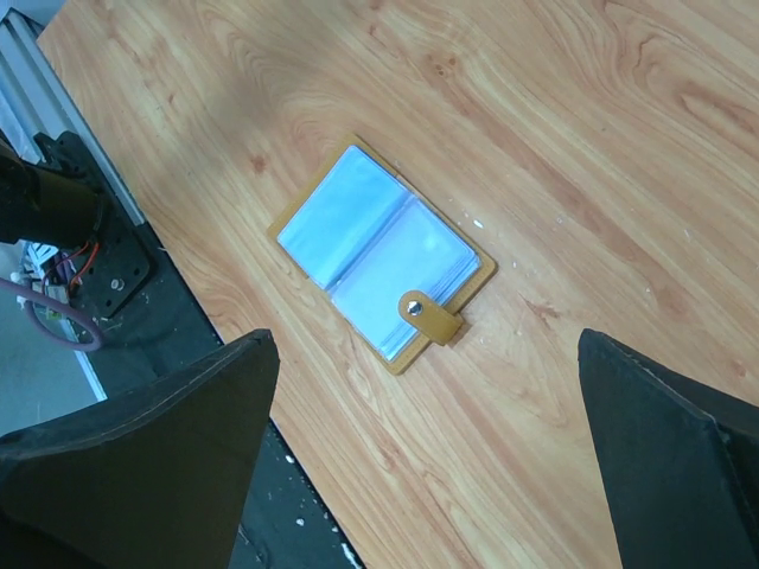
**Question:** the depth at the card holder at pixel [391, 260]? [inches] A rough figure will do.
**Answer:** I'd say 14 inches.

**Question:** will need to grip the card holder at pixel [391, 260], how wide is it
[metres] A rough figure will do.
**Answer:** Somewhere near 0.10 metres.

